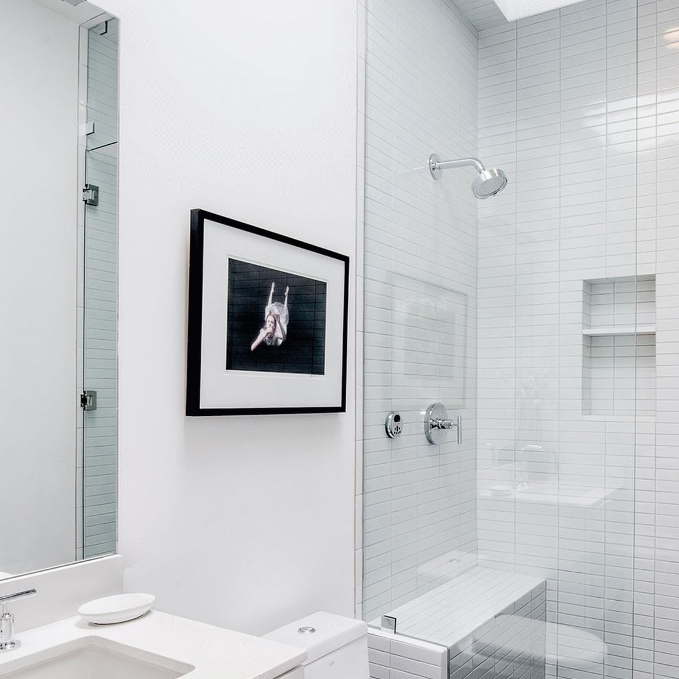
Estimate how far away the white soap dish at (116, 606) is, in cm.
134.7
